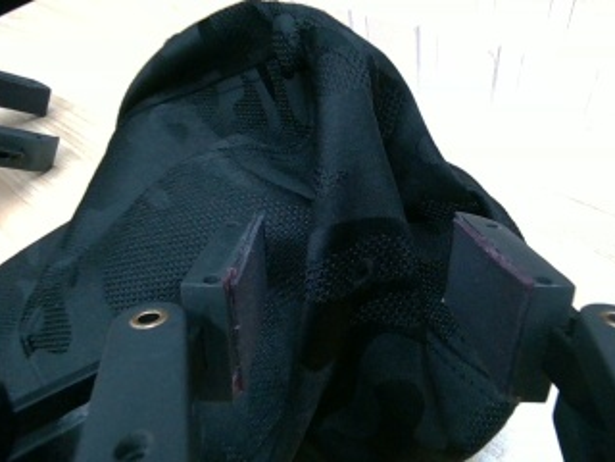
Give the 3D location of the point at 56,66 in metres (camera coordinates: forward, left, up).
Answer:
(0.358, 0.211, 0.139)

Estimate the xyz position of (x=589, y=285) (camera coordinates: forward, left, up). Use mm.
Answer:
(175, -122, -24)

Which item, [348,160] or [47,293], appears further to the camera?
[47,293]

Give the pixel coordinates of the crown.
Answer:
(302, 145)

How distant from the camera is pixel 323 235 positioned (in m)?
0.09

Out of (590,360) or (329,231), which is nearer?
(590,360)

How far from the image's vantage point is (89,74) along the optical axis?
1.122 feet

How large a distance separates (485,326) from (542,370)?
0.53 inches

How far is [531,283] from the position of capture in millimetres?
70

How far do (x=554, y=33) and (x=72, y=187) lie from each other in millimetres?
343

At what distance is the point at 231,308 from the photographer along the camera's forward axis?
74 mm

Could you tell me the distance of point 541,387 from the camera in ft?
0.25

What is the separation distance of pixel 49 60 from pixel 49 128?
0.10 metres

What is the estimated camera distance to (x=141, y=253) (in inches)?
5.17

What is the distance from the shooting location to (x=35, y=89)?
300 mm

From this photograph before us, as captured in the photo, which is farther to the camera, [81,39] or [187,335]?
[81,39]

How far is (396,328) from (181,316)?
0.05 meters

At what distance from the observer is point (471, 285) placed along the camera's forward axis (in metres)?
0.09
